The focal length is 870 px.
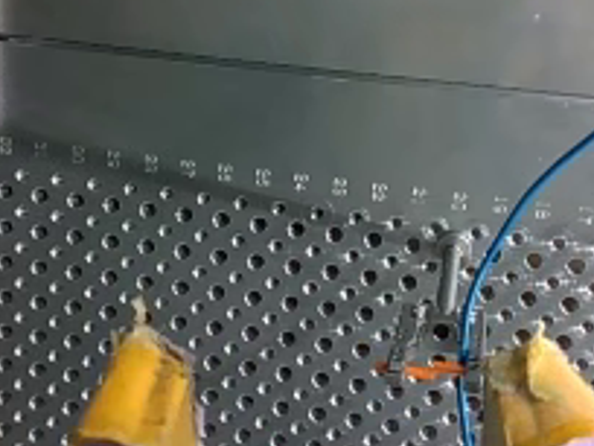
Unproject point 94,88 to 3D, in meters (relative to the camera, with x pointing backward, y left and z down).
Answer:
(-0.453, 0.103, -0.068)

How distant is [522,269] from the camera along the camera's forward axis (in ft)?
1.407

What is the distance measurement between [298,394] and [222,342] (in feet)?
0.163

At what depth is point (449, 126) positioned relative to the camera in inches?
16.57

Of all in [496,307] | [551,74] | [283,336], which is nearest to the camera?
[551,74]

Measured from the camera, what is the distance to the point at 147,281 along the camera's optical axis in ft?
1.551

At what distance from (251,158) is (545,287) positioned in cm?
16.0

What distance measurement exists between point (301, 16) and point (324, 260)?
12.2 centimetres

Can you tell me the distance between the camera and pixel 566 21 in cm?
40.0

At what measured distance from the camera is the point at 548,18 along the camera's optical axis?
15.79 inches

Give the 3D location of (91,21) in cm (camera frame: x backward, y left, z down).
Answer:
(-44.6, 10.3, -10.0)

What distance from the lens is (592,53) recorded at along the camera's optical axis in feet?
1.314

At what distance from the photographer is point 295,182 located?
0.442m

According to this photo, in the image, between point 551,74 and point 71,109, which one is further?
point 71,109

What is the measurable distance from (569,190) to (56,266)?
27.1cm

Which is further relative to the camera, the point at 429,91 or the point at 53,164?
the point at 53,164

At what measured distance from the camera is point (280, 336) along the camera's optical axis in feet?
1.519

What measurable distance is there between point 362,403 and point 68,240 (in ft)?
0.590

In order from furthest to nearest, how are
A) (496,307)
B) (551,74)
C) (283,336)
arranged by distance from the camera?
1. (283,336)
2. (496,307)
3. (551,74)

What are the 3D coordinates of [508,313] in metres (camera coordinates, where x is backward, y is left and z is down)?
(-0.439, -0.107, 0.046)

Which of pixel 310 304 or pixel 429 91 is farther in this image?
pixel 310 304

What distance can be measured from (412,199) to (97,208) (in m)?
0.166

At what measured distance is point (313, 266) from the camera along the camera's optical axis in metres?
0.450
